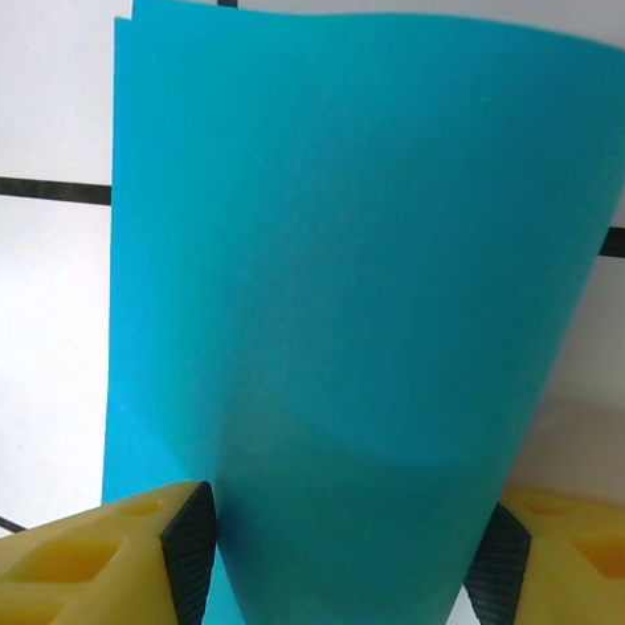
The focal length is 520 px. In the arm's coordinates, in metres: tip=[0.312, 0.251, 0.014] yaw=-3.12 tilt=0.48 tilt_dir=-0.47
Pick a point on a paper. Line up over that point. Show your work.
Paper: pixel (374, 256)
Where the gripper would land: (343, 505)
Error right in the image ≈ 0.008 m
Error up in the image ≈ 0.046 m
Image right, in the arm's axes = (cos(yaw), sin(yaw)) = (cos(-3.12), sin(-3.12)) = (-1.000, -0.022)
Image up, in the arm's axes = (-sin(yaw), cos(yaw)) = (0.022, -1.000)
Move = error right × image right + error up × image up = 0.008 × (-1.000, -0.022) + 0.046 × (0.022, -1.000) = (-0.007, -0.046) m
Target = tip + move = (0.312, 0.251) + (-0.007, -0.046) = (0.305, 0.205) m
Distance to move = √((-0.007)² + (-0.046)²) = 0.047 m
Lined up before the move (within 0.02 m)? 0.047 ≥ 0.02, so no
